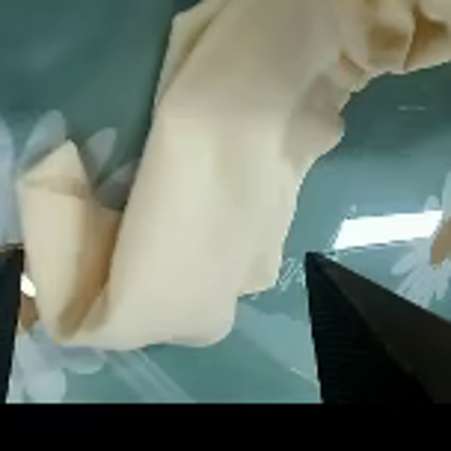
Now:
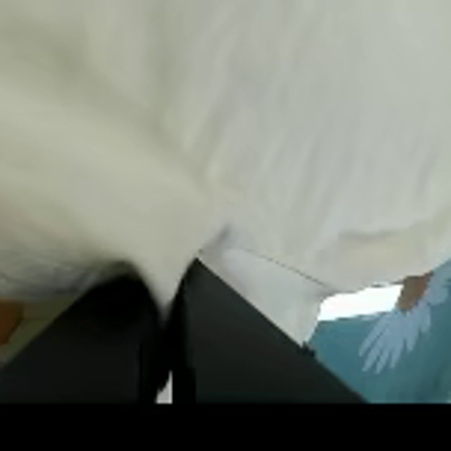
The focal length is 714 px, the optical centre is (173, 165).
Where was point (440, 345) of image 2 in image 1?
out of view
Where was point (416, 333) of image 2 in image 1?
[447, 285]
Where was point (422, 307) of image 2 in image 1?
out of view
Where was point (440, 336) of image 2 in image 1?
out of view
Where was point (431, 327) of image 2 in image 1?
out of view
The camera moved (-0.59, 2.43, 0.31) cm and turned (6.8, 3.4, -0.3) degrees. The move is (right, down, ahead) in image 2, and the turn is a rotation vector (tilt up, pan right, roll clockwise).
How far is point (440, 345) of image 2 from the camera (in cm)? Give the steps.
Match in image 1: out of view, so can't triangulate
Depth ≈ 49.9 cm
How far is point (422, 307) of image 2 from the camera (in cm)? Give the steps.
Match in image 1: out of view, so can't triangulate
Depth ≈ 45.1 cm
